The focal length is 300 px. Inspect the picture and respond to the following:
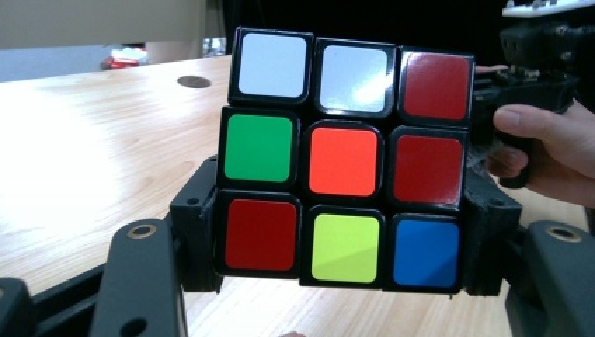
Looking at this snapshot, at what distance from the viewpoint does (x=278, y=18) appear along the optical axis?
1308mm

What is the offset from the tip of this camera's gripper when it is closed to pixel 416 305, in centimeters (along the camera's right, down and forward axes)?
(7.3, 8.9, 9.8)

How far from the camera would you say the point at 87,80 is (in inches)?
15.29

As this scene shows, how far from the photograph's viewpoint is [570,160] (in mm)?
231

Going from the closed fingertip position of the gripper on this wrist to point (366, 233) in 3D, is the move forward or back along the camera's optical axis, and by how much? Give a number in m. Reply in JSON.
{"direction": "back", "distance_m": 0.035}

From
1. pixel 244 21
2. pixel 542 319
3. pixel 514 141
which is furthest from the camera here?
pixel 244 21

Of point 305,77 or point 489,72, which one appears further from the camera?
point 489,72

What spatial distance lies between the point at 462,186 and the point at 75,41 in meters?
1.70

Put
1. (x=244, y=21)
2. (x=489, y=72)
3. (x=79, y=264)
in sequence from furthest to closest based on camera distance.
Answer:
(x=244, y=21), (x=489, y=72), (x=79, y=264)

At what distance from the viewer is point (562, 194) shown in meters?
0.26

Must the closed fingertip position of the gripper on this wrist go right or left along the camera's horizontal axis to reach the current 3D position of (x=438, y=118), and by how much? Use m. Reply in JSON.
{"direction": "right", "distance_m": 0.026}

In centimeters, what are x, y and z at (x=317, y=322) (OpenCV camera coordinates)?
(1.4, 9.6, 18.8)

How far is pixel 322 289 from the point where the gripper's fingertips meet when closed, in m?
0.12

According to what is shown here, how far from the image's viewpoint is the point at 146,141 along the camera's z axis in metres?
0.31

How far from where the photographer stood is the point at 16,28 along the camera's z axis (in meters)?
1.16

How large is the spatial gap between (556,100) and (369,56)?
0.781ft

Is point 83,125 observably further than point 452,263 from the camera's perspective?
Yes

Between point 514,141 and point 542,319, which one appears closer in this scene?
point 542,319

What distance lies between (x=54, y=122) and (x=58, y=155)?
0.201ft

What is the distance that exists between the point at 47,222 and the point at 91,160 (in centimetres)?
7.4

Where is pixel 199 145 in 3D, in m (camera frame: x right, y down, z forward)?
(-0.100, -0.024, 0.319)

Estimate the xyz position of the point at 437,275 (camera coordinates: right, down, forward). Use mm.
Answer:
(36, 28, 77)

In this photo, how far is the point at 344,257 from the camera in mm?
78

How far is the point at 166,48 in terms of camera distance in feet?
5.94

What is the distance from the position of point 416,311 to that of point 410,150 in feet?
0.57

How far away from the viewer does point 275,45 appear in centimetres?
7.7

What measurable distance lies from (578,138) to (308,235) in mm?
254
